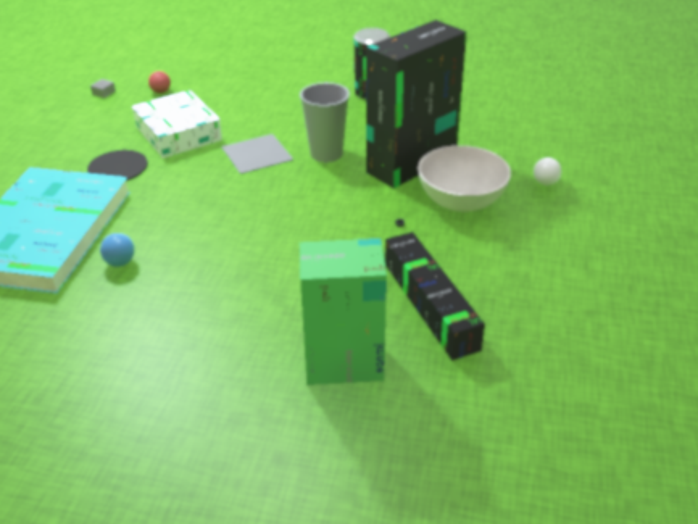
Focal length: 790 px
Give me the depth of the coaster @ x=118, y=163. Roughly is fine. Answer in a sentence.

The coaster @ x=118, y=163 sits 4 ft from the camera.

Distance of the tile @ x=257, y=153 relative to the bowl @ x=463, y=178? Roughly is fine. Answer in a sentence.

The distance separating the bowl @ x=463, y=178 and the tile @ x=257, y=153 is roughly 1 ft.

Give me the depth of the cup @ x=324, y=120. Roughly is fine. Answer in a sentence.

The cup @ x=324, y=120 lies at roughly 4 ft from the camera.

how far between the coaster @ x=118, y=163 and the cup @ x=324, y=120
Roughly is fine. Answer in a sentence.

The Euclidean distance from the coaster @ x=118, y=163 to the cup @ x=324, y=120 measures 1 ft.

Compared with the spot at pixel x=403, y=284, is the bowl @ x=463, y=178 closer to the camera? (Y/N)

N

